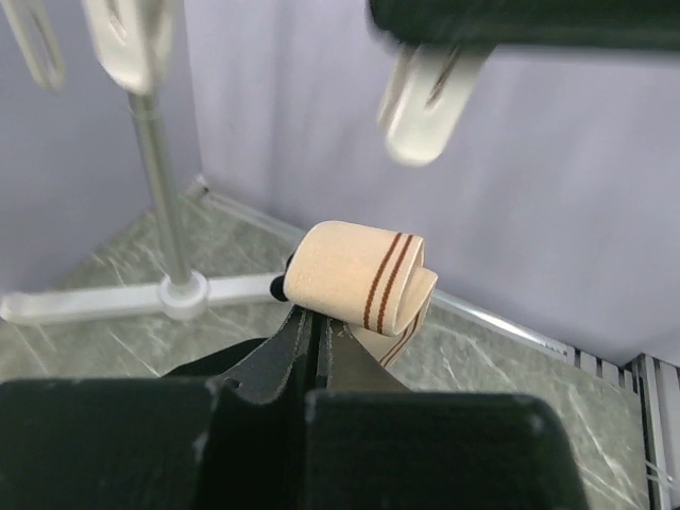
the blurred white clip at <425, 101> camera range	9 cm
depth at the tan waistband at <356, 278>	12 cm
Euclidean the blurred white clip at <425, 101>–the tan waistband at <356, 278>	5 cm
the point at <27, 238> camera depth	45 cm
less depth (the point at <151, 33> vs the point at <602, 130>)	the point at <151, 33>
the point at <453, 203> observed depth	53 cm
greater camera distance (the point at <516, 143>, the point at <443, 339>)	the point at <443, 339>
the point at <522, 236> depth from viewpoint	52 cm
